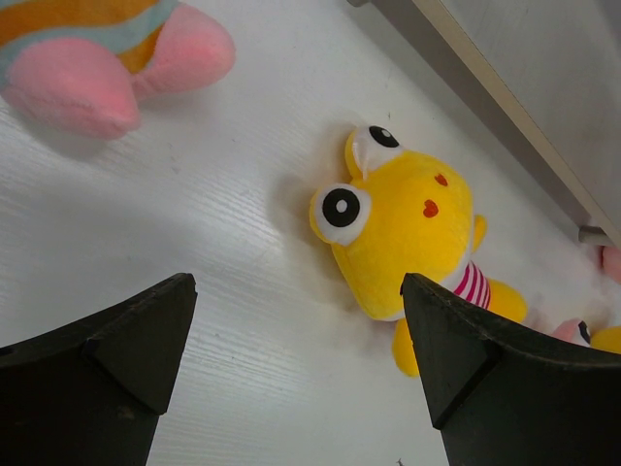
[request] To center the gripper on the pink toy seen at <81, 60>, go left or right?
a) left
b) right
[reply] a
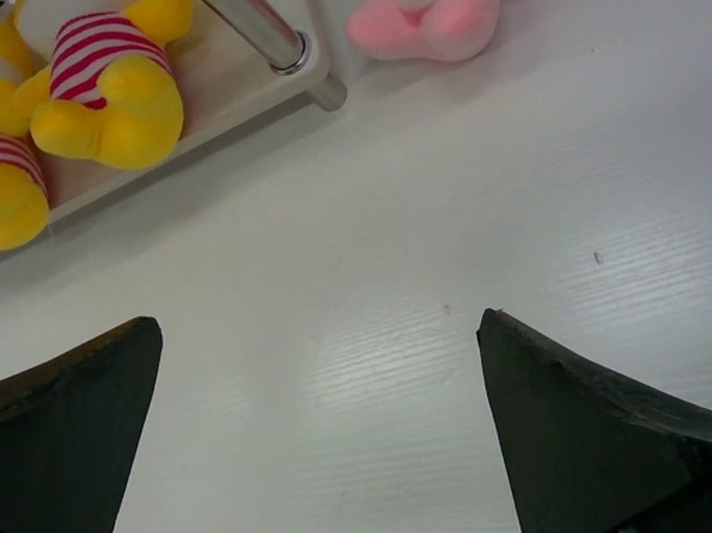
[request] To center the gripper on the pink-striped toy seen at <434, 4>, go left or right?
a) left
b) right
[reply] b
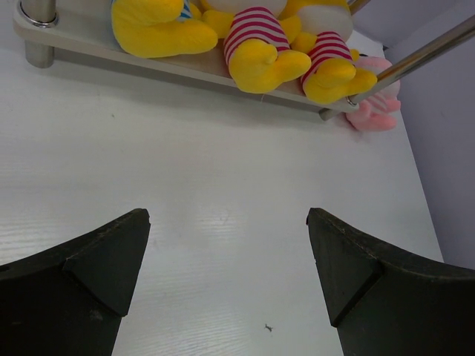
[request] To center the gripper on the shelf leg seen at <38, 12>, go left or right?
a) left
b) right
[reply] a
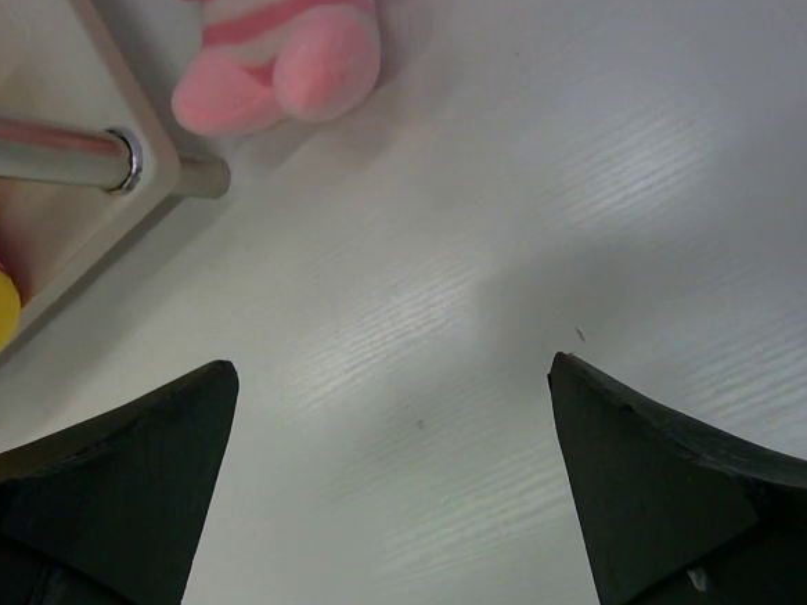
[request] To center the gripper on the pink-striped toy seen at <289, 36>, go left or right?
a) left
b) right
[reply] a
